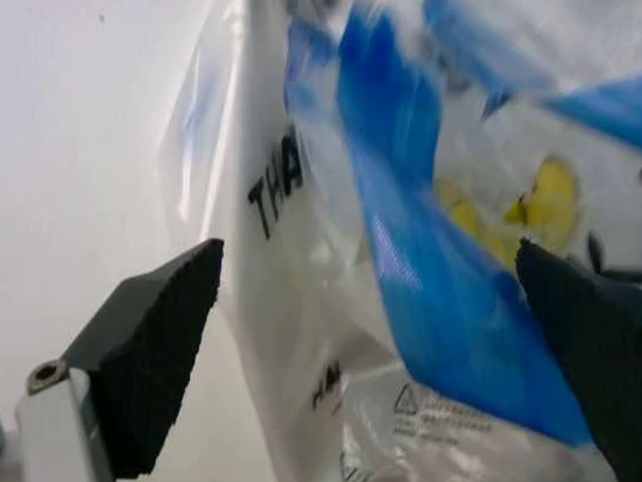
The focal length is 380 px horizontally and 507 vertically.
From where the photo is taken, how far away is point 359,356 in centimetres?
31.5

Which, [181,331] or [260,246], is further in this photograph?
[260,246]

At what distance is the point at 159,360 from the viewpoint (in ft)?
0.290

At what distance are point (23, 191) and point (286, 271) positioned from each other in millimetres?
163

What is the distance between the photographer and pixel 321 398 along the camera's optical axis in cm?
30.7

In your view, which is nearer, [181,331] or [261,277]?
[181,331]

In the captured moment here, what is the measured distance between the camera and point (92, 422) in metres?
0.072

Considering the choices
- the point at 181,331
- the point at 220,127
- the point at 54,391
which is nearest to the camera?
the point at 54,391

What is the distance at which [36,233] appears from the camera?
242mm

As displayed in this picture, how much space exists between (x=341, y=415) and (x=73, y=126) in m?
0.251

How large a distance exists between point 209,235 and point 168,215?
70 millimetres

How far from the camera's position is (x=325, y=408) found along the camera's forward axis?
12.26 inches

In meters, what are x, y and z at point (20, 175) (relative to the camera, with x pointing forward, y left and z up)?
(0.234, 0.180, 0.030)

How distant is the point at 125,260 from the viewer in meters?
0.260

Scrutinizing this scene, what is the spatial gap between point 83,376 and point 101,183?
20.5 cm

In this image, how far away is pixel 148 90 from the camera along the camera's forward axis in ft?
0.805

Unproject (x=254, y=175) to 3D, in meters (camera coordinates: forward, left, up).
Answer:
(0.223, 0.038, 0.029)

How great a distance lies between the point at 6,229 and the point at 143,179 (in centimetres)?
8.1

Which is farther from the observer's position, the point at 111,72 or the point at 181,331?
the point at 111,72

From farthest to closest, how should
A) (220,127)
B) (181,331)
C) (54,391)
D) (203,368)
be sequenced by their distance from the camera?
(203,368) → (220,127) → (181,331) → (54,391)

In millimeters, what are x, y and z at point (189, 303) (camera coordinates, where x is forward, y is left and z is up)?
(102, 35, -13)

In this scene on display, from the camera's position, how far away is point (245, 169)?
8.56 inches

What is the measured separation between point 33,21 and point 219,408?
22.3 cm
